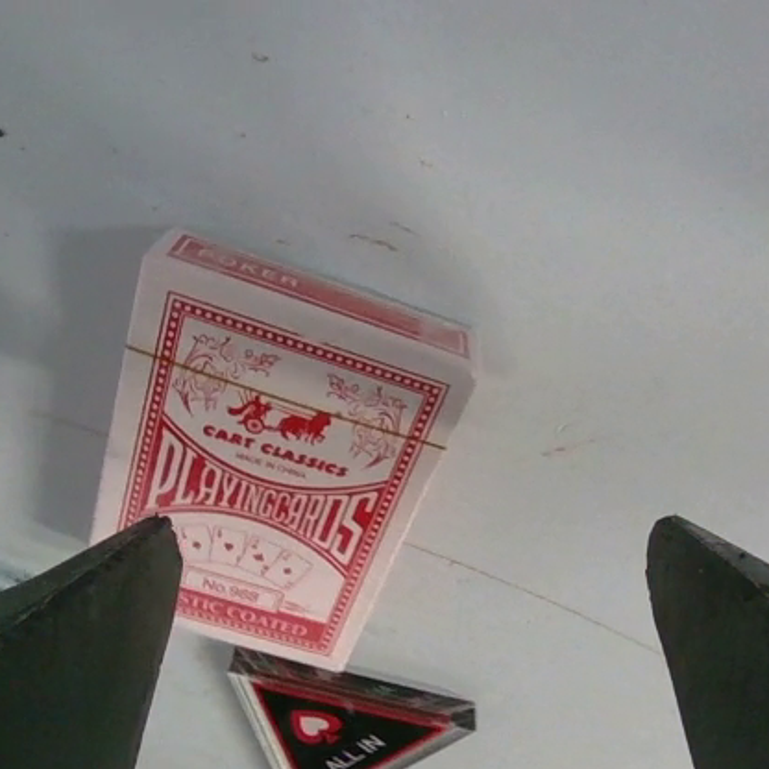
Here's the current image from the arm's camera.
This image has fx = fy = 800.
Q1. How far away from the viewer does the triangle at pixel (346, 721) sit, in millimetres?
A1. About 224 millimetres

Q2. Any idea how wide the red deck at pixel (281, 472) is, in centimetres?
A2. About 6.5 centimetres

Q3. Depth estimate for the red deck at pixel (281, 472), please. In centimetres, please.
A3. About 16.5 centimetres

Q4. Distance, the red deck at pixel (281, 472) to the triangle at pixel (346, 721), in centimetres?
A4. About 9.3 centimetres

